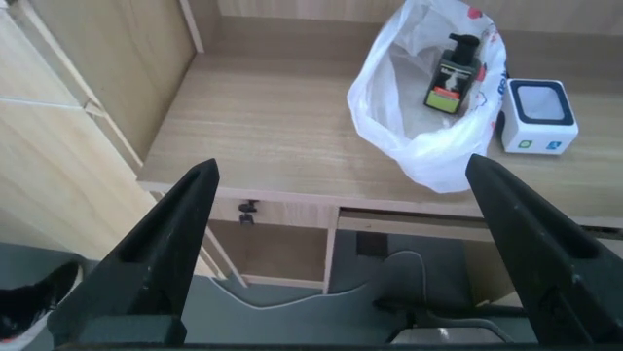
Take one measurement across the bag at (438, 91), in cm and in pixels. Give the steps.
Actual size ≈ 21.8 cm
Edges: (367, 57), (495, 119)
Apparent size = √((495 - 367)² + (119 - 57)²) = 142 px
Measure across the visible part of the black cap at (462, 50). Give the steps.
Actual size ≈ 4.2 cm
Edges: (461, 64), (464, 35)
Apparent size = √((464 - 461)² + (64 - 35)²) = 29 px
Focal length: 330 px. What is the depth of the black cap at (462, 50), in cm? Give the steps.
Distance = focal length × actual size / apparent size = 330 × 4.2 / 29 = 47.8 cm
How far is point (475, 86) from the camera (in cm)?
50.6
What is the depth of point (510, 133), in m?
0.51
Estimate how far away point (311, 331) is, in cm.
102.9
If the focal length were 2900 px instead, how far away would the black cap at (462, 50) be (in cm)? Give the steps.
Distance = focal length × actual size / apparent size = 2900 × 4.2 / 29 = 420.0 cm
